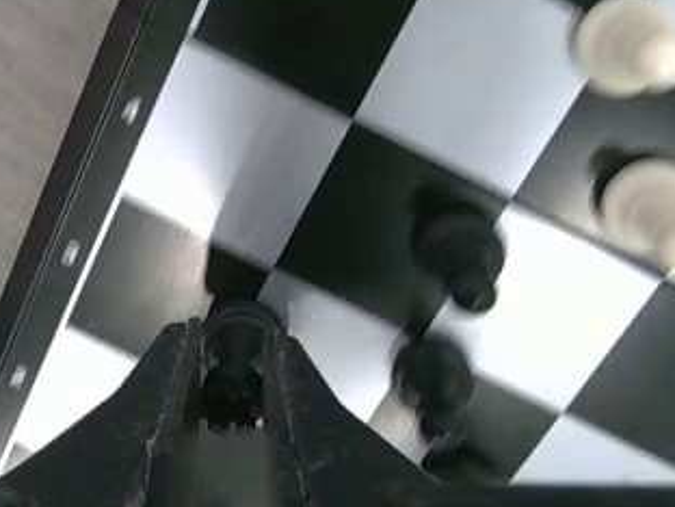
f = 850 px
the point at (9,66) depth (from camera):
16.3cm
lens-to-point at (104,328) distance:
16.6cm
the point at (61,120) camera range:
16.7cm
